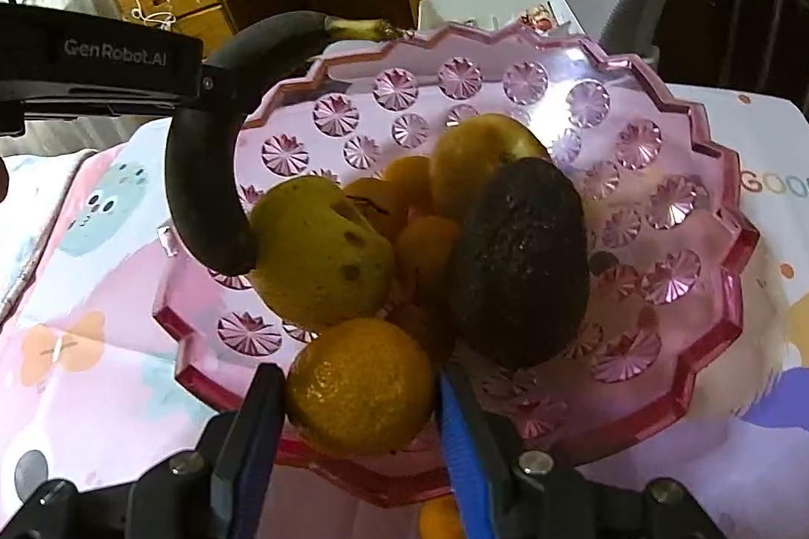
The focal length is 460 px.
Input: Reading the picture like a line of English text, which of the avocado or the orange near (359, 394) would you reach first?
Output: The orange
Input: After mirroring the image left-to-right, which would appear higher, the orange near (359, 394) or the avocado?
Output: The avocado
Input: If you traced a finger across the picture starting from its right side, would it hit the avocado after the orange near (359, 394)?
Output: No
